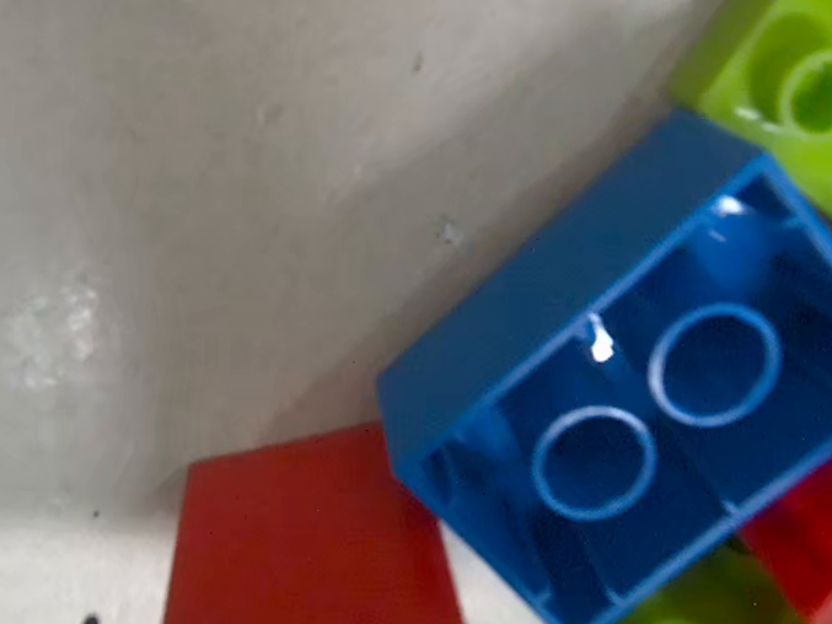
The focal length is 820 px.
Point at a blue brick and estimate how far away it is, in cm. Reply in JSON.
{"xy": [680, 349], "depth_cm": 9.1}
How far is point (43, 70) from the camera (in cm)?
9.8
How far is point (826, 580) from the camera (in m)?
0.089
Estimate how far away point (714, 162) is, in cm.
8.6
